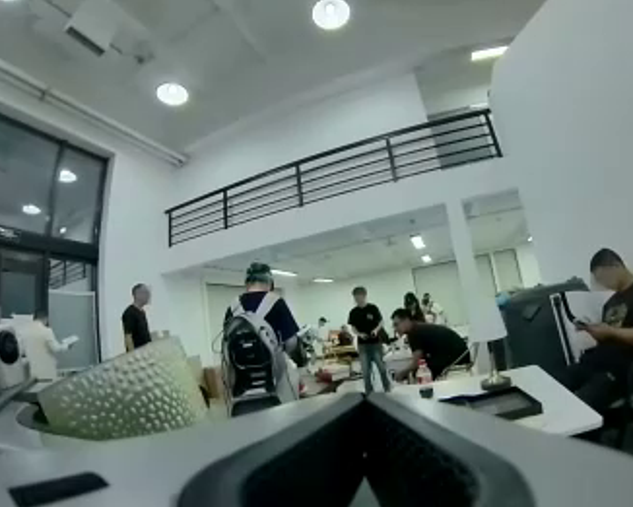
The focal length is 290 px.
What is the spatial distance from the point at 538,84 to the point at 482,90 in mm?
3775

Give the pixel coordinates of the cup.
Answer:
(115, 397)

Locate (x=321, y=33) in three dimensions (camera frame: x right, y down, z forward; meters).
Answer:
(-0.017, -3.686, 4.300)

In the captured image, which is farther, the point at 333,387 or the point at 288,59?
the point at 288,59

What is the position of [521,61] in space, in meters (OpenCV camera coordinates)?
(1.824, -1.807, 2.020)

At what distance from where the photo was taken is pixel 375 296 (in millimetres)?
7260

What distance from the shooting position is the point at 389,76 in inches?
172.69

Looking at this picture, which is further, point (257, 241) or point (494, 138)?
point (257, 241)

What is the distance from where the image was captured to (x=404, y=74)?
4283mm

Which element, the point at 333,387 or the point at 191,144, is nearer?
the point at 333,387

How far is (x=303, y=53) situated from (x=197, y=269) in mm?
4499

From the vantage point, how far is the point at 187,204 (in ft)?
18.658

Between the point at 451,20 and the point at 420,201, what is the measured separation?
3.167 metres

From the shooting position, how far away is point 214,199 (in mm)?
5433

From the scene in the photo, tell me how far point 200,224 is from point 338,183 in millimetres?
2816

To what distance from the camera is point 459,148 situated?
12.115 feet

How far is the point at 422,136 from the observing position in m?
3.912

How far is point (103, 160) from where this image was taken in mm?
5104
